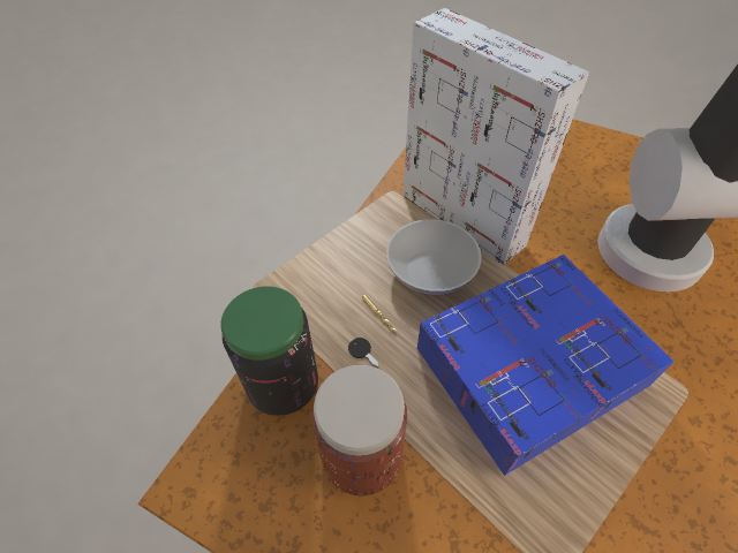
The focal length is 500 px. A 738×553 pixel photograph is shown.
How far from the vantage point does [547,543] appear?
0.484 m

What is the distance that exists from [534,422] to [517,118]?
321 millimetres

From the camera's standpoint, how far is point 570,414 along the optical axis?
0.501 metres

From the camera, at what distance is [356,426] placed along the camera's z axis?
1.383ft

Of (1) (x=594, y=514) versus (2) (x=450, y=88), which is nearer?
(1) (x=594, y=514)

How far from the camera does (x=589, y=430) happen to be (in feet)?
1.813

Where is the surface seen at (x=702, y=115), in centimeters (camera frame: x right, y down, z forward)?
(36.0, -17.3, 53.6)

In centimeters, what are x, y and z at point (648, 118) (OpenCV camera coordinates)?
(120.1, -68.1, 213.6)

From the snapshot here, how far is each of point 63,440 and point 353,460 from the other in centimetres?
120.2

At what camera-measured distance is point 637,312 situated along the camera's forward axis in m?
0.649

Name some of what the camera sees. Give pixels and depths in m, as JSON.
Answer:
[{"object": "jar", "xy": [360, 429], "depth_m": 0.420}, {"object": "bowl", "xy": [434, 256], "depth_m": 0.704}, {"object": "box", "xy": [484, 128], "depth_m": 0.582}]

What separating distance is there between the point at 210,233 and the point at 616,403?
148.2cm

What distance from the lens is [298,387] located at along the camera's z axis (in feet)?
1.731

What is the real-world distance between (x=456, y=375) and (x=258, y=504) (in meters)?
0.244

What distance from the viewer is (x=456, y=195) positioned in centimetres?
68.9

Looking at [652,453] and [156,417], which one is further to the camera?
[156,417]

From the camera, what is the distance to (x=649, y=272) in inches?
25.53

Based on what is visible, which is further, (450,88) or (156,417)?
(156,417)
